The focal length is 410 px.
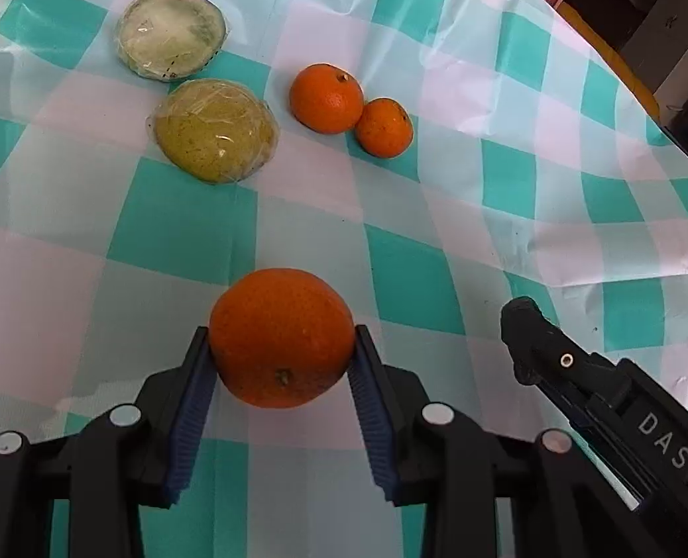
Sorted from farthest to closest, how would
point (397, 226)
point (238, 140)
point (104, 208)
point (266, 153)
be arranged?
point (397, 226) → point (266, 153) → point (238, 140) → point (104, 208)

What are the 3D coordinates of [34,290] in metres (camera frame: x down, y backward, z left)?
(0.006, -0.105, 0.100)

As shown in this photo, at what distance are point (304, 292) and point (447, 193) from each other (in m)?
0.199

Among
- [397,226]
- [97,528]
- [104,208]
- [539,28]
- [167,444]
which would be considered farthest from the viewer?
[539,28]

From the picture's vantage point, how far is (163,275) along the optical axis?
136 millimetres

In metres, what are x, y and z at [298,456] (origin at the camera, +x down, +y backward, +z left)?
(0.060, -0.127, 0.013)

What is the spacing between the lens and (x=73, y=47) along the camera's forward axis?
162 mm

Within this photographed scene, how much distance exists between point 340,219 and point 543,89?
9.61 inches

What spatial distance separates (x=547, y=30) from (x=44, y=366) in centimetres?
40.7

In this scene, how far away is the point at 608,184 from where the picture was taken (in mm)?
322

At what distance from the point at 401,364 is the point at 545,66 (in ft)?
0.963

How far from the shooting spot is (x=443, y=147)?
0.943 ft

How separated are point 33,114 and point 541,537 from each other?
9.05 inches

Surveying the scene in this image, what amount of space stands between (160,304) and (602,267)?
1.033 feet

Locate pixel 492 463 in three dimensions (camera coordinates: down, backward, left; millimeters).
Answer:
(37, -71, -30)

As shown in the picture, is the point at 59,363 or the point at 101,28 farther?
the point at 101,28

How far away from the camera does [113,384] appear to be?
0.352 ft

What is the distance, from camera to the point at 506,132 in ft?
0.997

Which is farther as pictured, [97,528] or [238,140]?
[238,140]

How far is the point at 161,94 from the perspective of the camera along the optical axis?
0.613ft

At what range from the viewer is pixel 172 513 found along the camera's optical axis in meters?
0.096

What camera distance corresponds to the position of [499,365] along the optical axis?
208 millimetres

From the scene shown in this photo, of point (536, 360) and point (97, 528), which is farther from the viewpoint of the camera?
point (536, 360)
